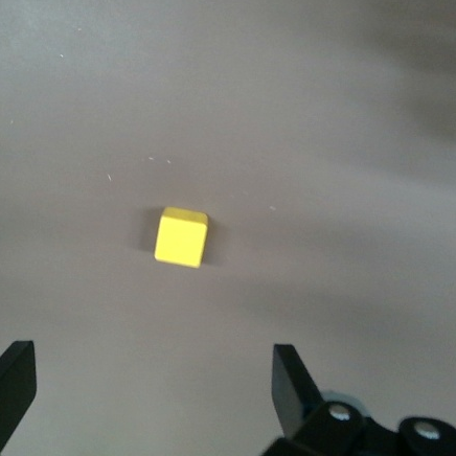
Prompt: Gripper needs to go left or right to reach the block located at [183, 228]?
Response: right

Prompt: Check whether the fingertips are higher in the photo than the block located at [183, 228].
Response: no

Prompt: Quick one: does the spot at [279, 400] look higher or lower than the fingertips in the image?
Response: lower

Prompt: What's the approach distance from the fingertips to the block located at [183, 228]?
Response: 27.4cm

